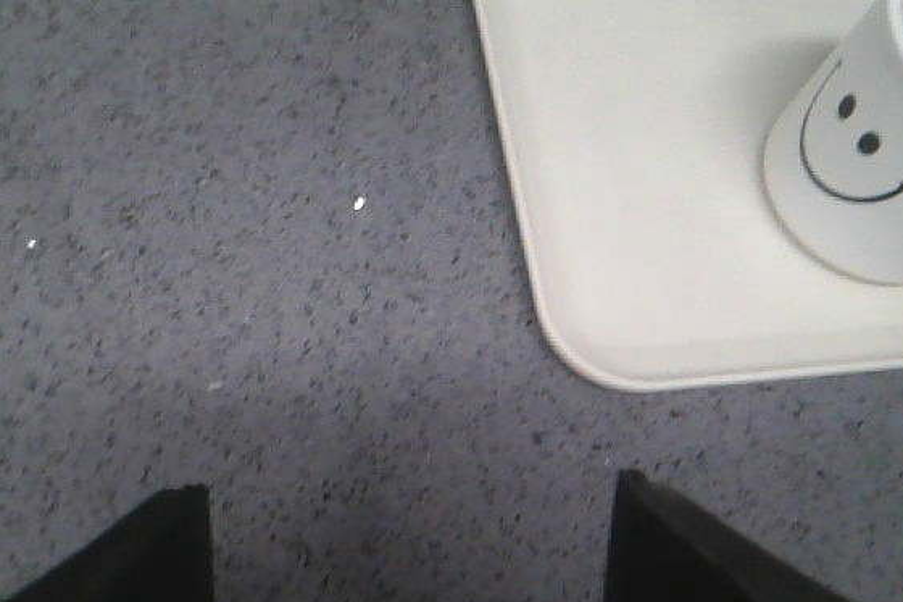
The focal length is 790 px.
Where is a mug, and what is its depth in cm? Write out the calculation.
Position in the image: (860, 162)
Opposite edges: (844, 39), (844, 273)
Span in pixels = 273 - 39 = 234 px
Physical span ≈ 8.1 cm
Distance from the camera = focal length * physical span / span in pixels = 790 * 8.1 / 234 = 27.3 cm
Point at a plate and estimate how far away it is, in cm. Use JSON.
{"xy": [653, 212], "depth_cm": 29.9}
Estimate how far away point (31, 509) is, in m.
0.24
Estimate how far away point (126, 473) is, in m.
0.25
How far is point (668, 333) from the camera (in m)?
0.28
